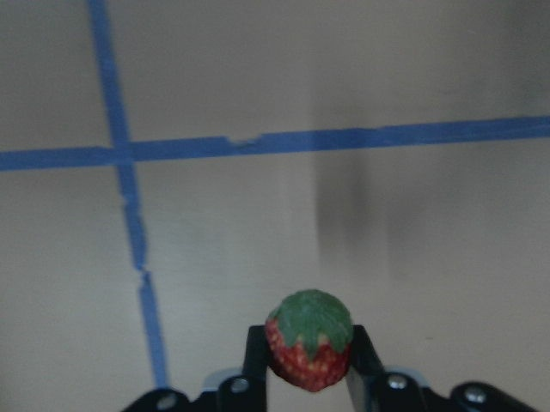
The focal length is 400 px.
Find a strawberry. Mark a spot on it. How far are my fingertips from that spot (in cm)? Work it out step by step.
Where the fingertips would meet: pixel (306, 351), depth ≈ 16.0 cm
Strawberry: pixel (310, 328), depth ≈ 12.6 cm
Forward = object depth − fingertip depth = 12.6 − 16.0 = -3.4 cm
Right of the fingertips ≈ -0.1 cm
Down from the fingertips ≈ -2.0 cm
Total distance = √(forward² + right² + down²) = √((-3.4)² + (-0.1)² + (-2.0)²) = 3.9 cm
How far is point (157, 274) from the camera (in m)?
0.215
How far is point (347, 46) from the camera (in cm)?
18.3
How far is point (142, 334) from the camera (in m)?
0.224
